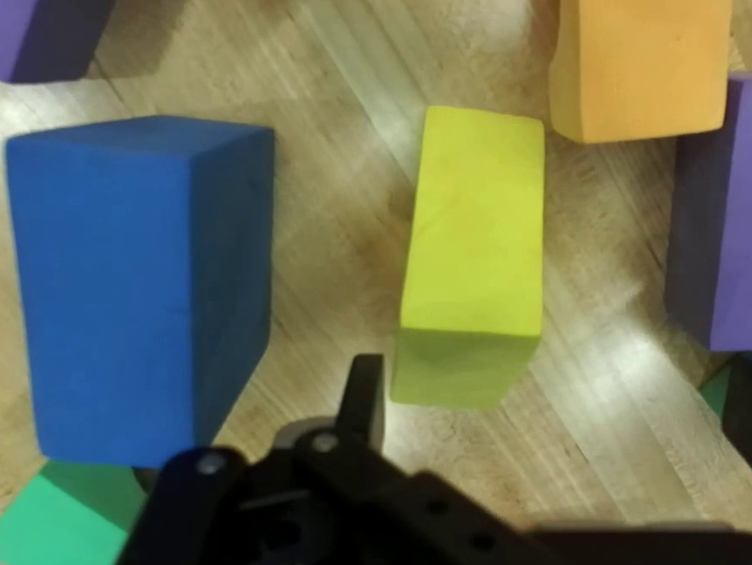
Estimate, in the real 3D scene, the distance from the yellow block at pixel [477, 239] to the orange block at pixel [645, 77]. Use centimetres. ~5.9 cm
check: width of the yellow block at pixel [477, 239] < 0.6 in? no
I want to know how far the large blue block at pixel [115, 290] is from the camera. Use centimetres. ~13.4 cm
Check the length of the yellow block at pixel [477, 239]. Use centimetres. ~9.8 cm
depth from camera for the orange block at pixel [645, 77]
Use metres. ~0.157 m
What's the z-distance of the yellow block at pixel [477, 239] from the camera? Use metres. ~0.174 m
